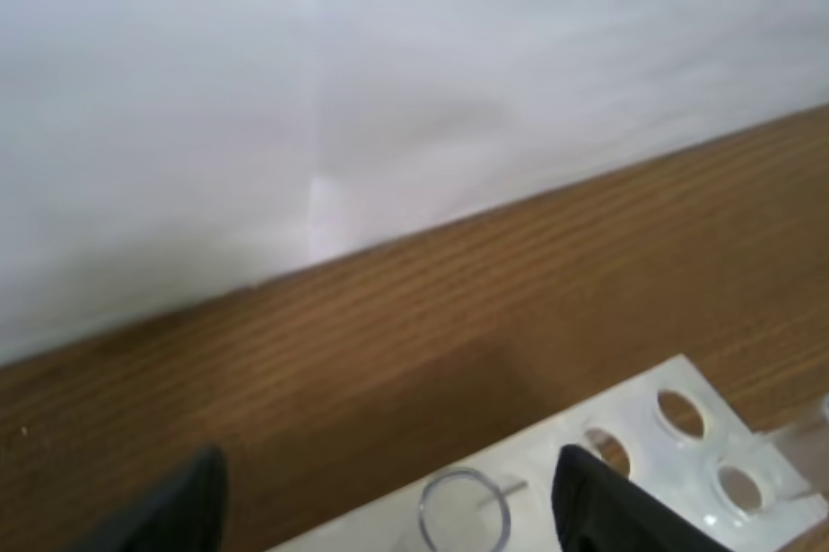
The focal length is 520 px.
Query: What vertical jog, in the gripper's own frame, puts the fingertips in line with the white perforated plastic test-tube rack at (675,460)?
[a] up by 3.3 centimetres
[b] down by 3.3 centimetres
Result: b
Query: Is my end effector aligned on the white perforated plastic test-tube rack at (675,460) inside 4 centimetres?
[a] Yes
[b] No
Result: b
